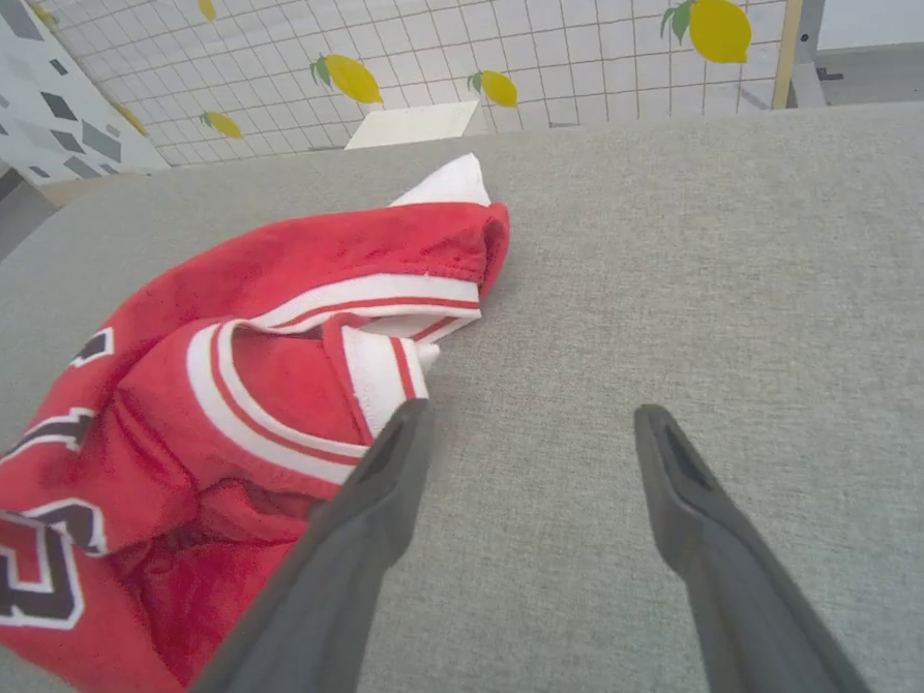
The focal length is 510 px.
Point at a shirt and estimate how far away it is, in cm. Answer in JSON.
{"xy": [162, 412], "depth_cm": 15.9}
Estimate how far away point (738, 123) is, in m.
0.306
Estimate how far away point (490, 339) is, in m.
0.240
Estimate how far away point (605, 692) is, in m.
0.156
